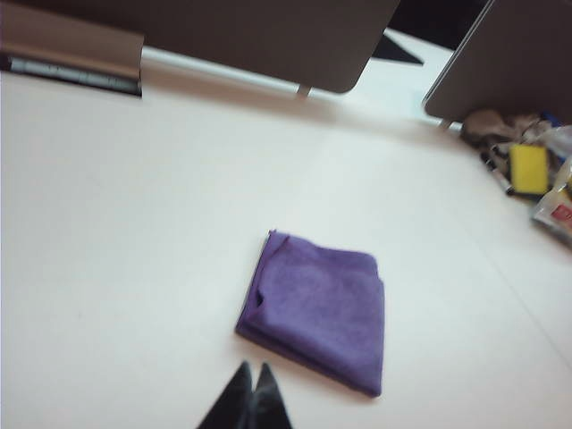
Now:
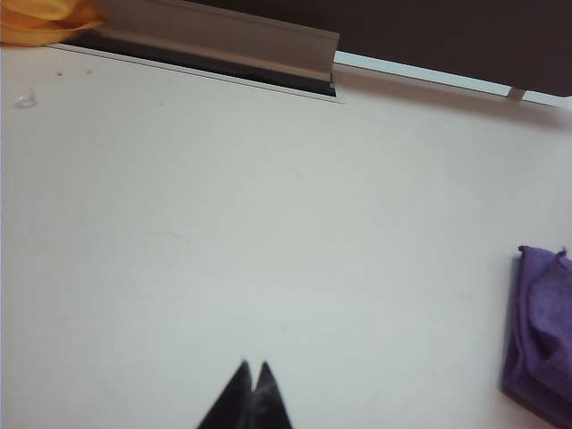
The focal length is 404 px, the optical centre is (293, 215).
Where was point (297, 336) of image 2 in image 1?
[93, 319]
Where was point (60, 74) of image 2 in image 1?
out of view
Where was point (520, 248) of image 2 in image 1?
[269, 232]
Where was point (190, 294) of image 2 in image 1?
[3, 299]
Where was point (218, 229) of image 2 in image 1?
[25, 241]
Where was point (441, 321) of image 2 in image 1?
[204, 291]
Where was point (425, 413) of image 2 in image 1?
[181, 353]
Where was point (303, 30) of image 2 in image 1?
[108, 30]
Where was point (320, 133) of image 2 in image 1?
[125, 139]
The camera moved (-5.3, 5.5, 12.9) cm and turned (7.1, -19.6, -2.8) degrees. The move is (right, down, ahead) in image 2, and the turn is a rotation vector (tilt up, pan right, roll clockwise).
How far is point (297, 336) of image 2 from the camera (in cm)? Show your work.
Same point in image 1: (93, 319)
Lens distortion: small
Without the rotation = (93, 319) rotated by (-7.1, 19.6, 2.8) degrees = (236, 355)
Parallax in x = 236 - 297 = -61 px
Pixels from centre = 236 - 293 = -57 px
Depth = (focal length · move right - pixels from centre · move ahead) / parallax = (404 · (-5.3) - (-57) · 12.9) / (-61) = (-2141.2 - (-735.3)) / (-61) = -1405.9 / (-61) = 23.0 cm
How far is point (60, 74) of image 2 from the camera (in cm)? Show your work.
Same point in image 1: out of view, so can't triangulate
Depth ≈ 44.0 cm
